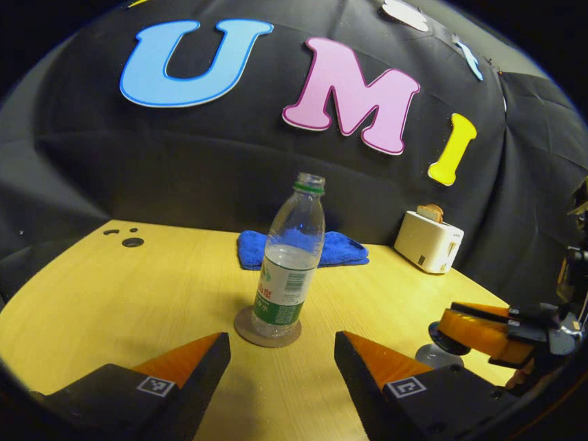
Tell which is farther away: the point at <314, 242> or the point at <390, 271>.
the point at <390, 271>
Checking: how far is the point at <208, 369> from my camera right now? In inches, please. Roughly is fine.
4 inches
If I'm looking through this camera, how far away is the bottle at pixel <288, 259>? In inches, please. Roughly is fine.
9 inches
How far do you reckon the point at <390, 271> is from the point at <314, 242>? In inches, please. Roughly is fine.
16 inches
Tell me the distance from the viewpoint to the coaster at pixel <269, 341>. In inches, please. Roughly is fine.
10 inches
